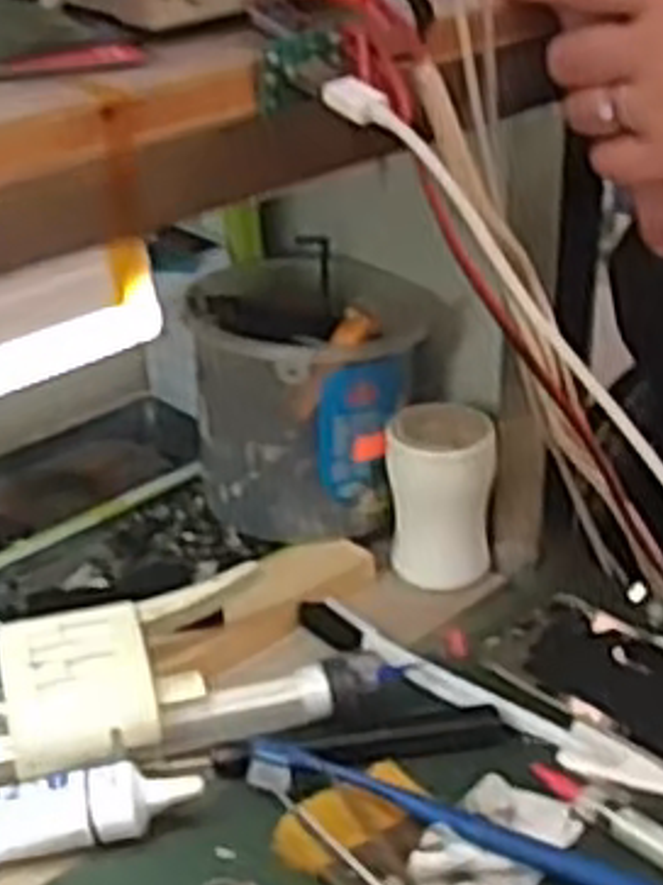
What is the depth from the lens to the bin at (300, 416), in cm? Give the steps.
Opposite edges: (325, 251), (325, 540)
Physical size parallel to the image plane ≈ 15.3 cm
Apparent size = 540 − 251 = 289 px
Focal length ≈ 1420 px
Distance from the camera = focal length × physical size ÷ apparent size = 1420 × 15.3 ÷ 289 = 75.2 cm
